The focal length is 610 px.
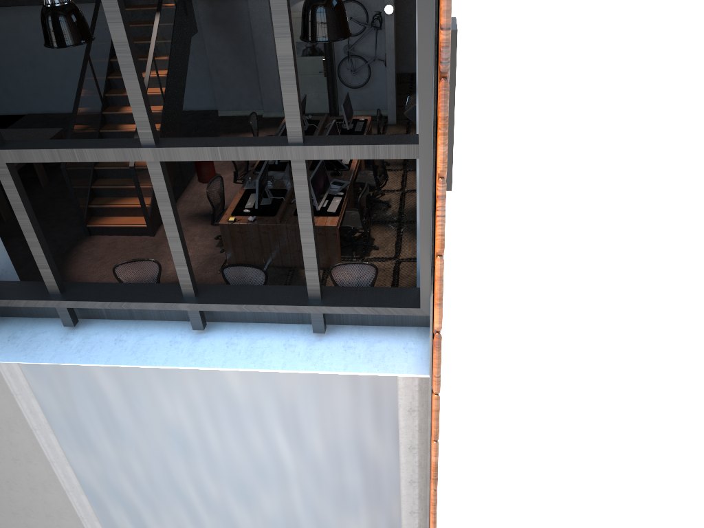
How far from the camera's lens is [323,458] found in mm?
4130

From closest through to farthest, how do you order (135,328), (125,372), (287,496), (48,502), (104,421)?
(135,328) → (125,372) → (104,421) → (287,496) → (48,502)

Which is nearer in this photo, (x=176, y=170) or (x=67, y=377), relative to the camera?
(x=67, y=377)

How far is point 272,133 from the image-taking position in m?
13.4

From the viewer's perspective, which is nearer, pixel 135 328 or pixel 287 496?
pixel 135 328

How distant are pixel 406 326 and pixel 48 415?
2.71 metres

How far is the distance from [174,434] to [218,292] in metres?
1.65

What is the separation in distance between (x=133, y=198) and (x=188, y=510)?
6.86 meters

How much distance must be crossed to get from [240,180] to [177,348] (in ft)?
25.6

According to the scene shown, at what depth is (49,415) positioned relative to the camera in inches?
165

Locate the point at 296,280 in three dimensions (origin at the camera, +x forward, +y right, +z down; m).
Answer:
(8.85, -0.80, 0.23)

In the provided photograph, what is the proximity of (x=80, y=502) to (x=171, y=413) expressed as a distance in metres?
1.48

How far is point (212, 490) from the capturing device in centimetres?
448

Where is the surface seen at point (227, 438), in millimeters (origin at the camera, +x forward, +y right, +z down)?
(4113, -837, 1176)

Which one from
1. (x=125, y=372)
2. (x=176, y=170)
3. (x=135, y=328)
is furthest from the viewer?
(x=176, y=170)

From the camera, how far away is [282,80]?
2.30 m

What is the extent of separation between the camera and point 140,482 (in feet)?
14.8

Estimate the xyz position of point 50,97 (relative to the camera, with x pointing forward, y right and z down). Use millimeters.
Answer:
(15168, -7500, -4148)

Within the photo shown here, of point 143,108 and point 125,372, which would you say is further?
point 125,372

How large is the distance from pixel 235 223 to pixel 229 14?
6562 millimetres

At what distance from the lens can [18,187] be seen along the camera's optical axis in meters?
2.73

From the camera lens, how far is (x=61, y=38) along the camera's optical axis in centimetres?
536

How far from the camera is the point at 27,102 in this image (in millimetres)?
15329
